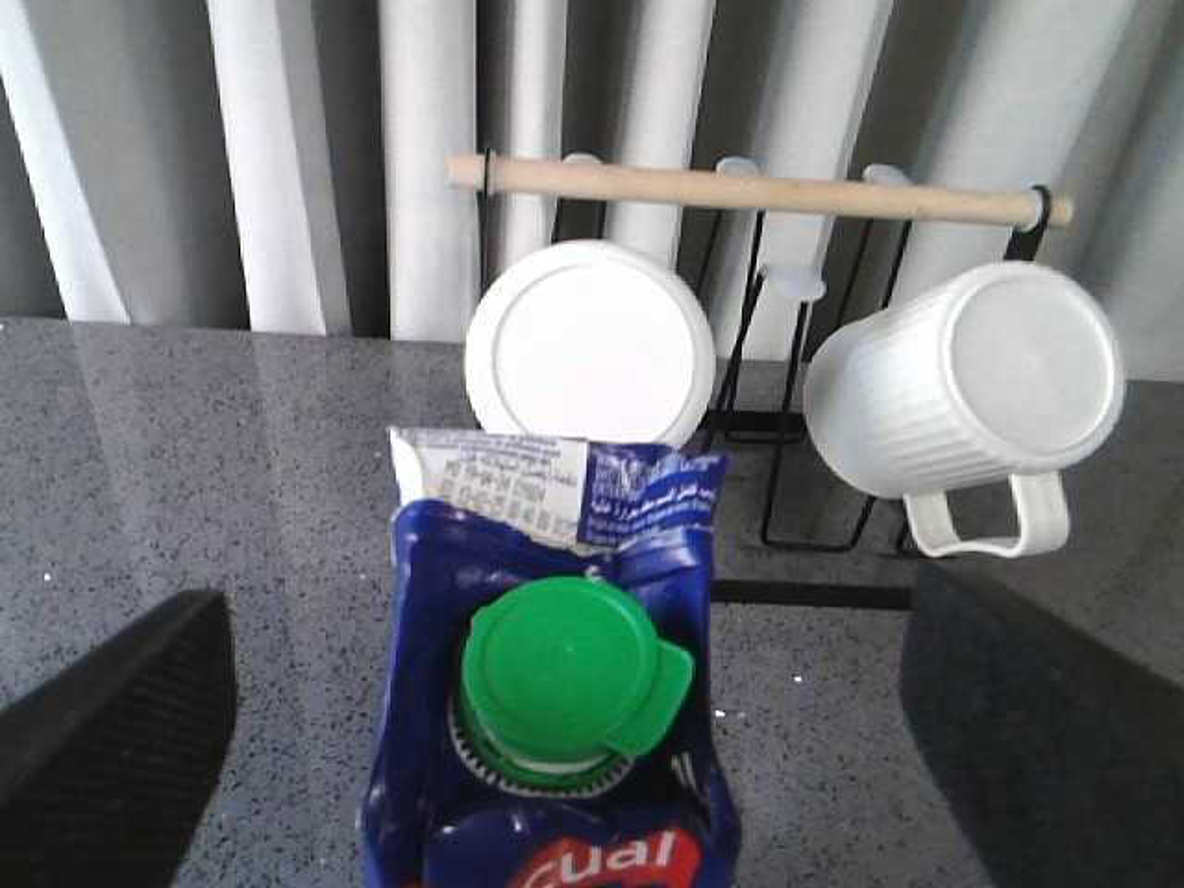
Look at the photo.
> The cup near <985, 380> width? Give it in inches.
4.4 inches
